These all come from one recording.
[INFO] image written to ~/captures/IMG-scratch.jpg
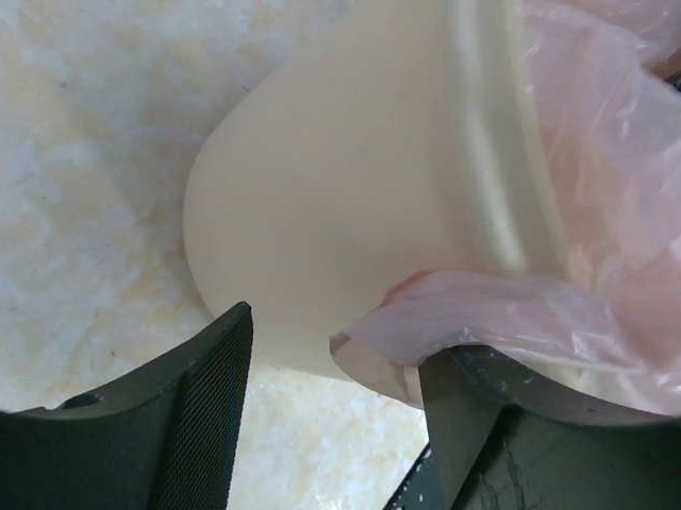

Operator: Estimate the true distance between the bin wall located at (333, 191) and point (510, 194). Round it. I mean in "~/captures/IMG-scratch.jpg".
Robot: 0.07 metres
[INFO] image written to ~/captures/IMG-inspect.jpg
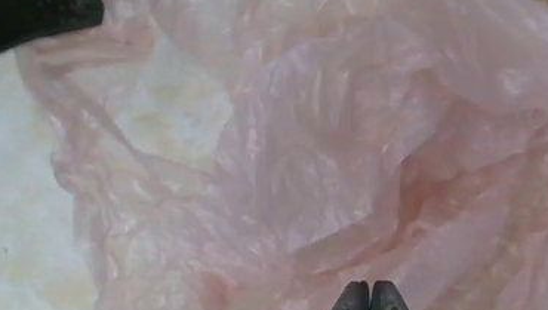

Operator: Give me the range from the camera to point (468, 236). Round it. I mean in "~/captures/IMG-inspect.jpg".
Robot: 0.28 metres
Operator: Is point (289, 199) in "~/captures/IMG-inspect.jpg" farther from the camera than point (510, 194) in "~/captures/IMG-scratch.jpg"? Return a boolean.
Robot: true
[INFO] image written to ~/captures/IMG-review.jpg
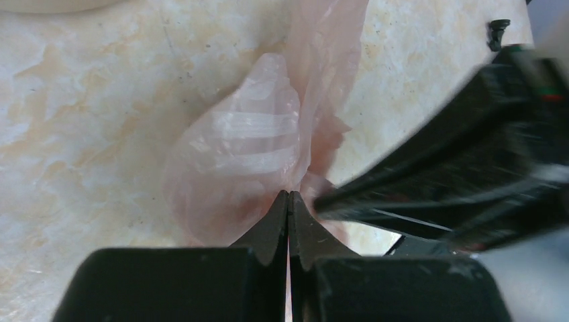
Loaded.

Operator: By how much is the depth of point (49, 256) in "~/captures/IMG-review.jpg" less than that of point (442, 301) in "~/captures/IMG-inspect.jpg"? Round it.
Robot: 0.10 metres
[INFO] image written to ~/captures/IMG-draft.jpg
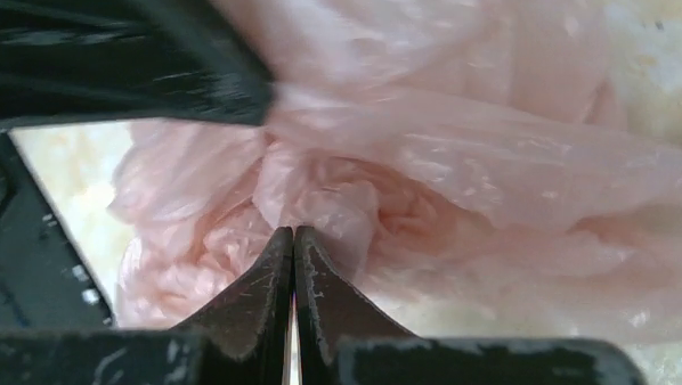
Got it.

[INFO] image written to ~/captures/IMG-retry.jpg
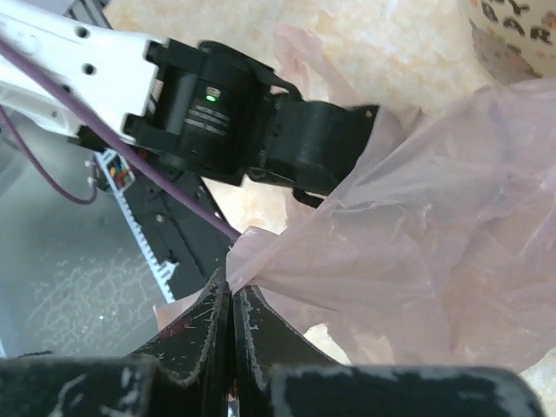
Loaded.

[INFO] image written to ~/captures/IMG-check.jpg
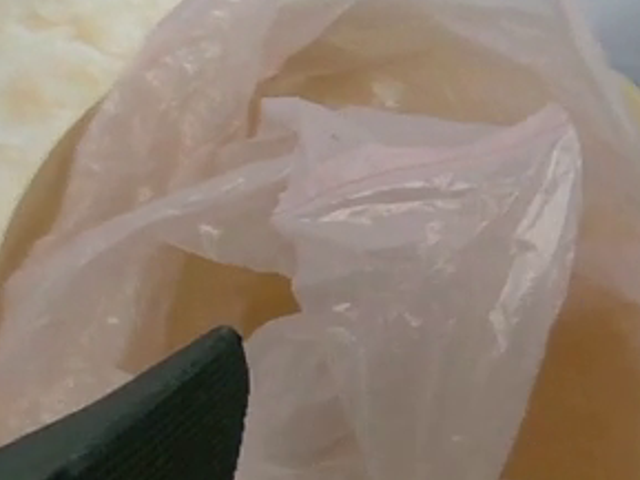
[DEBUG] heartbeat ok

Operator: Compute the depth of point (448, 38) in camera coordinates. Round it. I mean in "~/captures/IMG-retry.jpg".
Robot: 0.47 metres
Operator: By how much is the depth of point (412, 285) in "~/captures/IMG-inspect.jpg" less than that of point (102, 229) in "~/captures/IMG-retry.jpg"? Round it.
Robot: 0.35 metres
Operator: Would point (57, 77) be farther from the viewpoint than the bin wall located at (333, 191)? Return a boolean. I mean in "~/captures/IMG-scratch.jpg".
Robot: true
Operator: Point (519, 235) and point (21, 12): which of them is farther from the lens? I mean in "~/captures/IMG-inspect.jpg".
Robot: point (519, 235)
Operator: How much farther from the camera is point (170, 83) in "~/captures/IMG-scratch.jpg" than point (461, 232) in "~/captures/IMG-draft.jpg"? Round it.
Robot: 0.14 metres
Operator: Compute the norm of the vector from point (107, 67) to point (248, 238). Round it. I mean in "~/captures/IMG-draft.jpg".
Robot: 0.07 metres
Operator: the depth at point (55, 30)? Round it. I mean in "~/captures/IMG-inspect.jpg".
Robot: 0.25 metres
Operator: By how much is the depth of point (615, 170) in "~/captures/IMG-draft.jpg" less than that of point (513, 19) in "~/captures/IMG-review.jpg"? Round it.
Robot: 0.31 metres
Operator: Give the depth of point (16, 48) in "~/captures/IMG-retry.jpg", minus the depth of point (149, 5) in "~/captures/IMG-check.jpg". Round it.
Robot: -0.34 metres
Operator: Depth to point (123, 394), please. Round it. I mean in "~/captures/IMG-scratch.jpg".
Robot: 0.08 metres
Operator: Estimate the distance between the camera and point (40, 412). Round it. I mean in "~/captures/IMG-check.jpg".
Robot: 0.24 metres
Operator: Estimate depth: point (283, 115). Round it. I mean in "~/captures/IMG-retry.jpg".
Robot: 0.27 metres
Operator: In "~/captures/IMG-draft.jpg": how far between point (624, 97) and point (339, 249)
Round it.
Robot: 0.12 metres
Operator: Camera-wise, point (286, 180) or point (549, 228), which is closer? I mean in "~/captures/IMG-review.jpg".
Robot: point (549, 228)
